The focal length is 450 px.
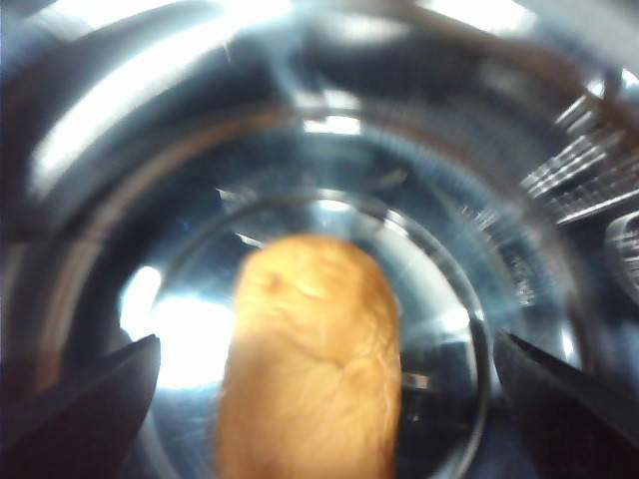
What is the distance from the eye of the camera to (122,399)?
3.67 inches

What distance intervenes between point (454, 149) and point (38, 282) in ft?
0.451

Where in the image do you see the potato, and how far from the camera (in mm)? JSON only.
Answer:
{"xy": [311, 364], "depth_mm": 106}

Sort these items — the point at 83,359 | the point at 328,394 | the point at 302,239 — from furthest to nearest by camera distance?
the point at 83,359
the point at 302,239
the point at 328,394

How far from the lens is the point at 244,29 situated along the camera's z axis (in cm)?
11.8

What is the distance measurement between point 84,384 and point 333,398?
53mm

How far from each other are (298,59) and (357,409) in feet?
0.313

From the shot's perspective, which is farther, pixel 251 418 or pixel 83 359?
pixel 83 359

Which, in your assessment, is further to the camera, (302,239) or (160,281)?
(160,281)

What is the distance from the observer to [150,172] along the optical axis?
150 mm

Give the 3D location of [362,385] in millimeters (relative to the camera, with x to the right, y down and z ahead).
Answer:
(8, 35, 106)

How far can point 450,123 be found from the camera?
0.137 m

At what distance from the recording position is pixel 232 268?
17.4cm

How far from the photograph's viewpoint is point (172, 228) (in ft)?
0.545

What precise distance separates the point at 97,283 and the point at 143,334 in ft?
0.086

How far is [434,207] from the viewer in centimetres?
16.1

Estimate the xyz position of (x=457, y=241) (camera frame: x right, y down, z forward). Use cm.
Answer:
(4.7, 0.1, 16.2)

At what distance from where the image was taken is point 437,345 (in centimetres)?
17.1
